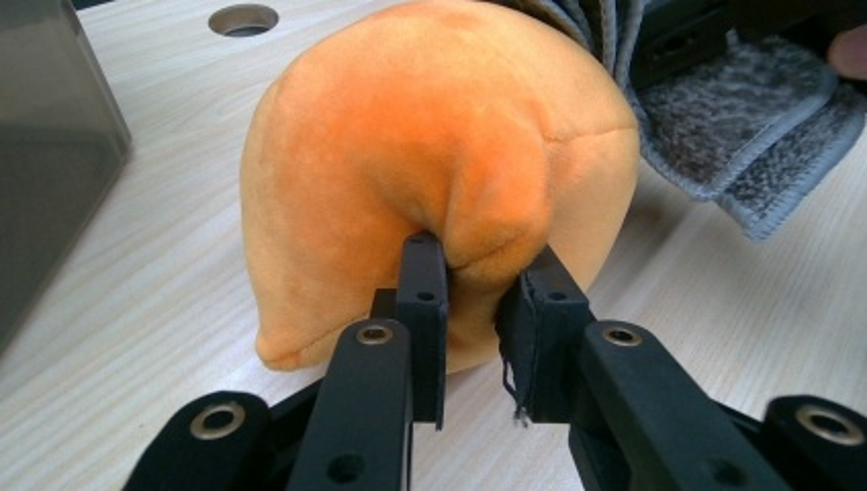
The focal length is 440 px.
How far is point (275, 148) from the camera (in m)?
0.10
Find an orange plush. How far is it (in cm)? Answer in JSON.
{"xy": [444, 123], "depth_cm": 8.8}
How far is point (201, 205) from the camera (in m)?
0.22
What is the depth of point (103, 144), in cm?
21.0
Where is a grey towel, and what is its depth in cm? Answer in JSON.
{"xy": [751, 121], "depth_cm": 13.4}
